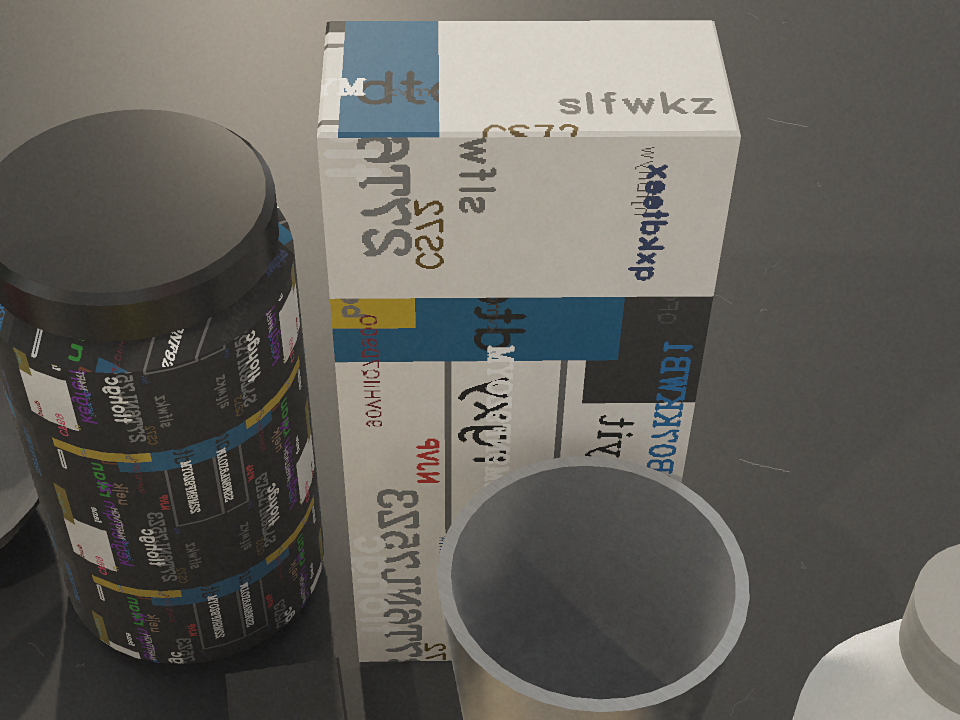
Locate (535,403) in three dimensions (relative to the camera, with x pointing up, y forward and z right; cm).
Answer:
(-1.0, 35.5, 1.3)

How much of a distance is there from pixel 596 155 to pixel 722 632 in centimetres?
11.2

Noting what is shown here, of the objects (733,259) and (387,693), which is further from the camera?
(733,259)

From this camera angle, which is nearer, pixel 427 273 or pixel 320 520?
pixel 427 273

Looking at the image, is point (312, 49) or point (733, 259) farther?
point (312, 49)

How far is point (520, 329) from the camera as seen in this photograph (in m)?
0.337

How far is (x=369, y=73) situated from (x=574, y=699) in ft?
0.447

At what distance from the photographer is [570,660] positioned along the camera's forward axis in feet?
1.318

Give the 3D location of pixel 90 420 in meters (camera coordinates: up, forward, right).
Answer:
(-0.014, 0.352, -0.091)

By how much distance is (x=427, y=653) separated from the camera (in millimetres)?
430

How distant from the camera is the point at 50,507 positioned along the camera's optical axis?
1.290 ft

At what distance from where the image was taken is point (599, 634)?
1.291ft

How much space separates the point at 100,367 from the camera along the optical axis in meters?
0.339

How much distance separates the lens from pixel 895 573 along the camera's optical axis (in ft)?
1.500

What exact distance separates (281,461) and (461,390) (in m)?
0.064

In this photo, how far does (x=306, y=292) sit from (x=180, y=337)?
0.199m

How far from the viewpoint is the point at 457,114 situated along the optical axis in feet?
0.990

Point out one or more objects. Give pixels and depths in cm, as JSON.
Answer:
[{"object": "jar", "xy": [161, 380], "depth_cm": 34.3}]
